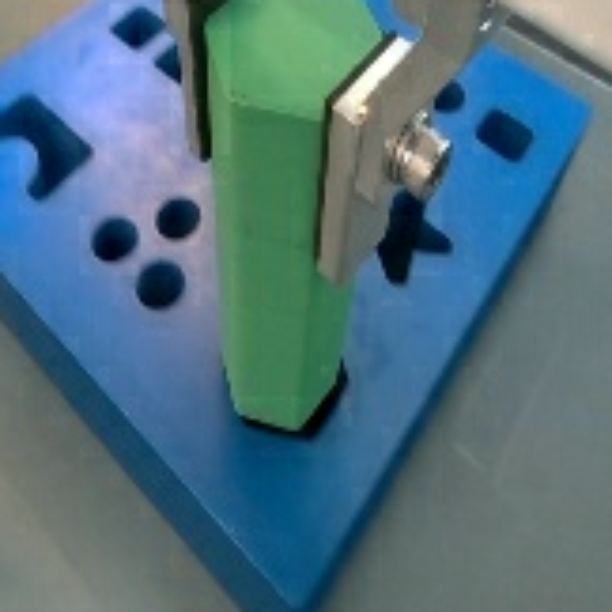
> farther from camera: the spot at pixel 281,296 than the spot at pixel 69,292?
No.
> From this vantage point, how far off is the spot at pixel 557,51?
39.1 centimeters.
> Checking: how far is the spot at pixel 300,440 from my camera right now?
19.8 centimeters.
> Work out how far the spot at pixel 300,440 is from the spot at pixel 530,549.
10.7 centimeters.
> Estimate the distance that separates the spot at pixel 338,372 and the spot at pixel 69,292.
10.3 centimeters.
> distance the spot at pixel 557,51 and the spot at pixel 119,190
29.5 centimeters.
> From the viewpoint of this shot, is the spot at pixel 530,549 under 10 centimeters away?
No.
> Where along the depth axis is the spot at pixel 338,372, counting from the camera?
21.0 centimeters.
